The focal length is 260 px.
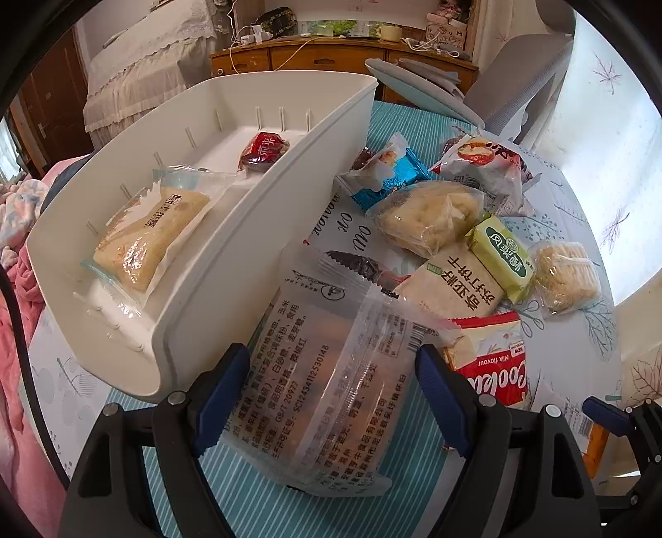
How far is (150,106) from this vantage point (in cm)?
92.2

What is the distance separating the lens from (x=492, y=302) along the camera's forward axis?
5.87 inches

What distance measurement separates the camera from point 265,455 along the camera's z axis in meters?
0.088

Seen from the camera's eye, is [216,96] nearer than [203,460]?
No

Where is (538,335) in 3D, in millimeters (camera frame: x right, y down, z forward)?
(166, 43, 148)

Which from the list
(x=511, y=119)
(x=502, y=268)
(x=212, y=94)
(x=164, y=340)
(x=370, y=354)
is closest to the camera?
(x=164, y=340)

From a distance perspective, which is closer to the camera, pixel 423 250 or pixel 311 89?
pixel 423 250

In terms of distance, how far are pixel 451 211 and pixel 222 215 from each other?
18.7 centimetres

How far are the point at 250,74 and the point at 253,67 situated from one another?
916 mm

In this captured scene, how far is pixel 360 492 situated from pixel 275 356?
8.2 centimetres

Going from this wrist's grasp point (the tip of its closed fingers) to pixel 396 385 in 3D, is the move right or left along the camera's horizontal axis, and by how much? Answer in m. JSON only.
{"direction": "right", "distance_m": 0.028}

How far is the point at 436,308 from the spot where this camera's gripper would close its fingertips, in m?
0.070

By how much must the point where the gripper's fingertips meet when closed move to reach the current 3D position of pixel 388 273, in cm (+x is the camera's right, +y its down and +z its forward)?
(3.8, -4.0, 3.1)

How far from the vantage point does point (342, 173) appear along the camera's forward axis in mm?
204

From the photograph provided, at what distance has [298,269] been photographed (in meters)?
0.124

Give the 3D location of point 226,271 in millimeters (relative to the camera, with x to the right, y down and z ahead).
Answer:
(-40, -4, 95)

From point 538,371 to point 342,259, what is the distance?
17.0cm

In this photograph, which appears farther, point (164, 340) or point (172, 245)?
point (172, 245)

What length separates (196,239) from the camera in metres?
0.195

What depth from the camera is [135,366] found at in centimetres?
9.9

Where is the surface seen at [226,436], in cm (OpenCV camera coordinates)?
(-4.7, 7.1, 9.3)

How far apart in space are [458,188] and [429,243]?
5.5 centimetres

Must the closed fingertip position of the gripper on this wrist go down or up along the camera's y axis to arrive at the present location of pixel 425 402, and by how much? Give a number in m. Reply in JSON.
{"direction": "down", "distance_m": 0.037}

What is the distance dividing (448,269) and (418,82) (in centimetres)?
35.4

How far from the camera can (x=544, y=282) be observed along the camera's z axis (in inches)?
6.09

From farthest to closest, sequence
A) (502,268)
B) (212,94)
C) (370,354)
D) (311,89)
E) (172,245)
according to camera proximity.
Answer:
(212,94) → (311,89) → (172,245) → (502,268) → (370,354)

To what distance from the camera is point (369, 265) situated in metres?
0.155
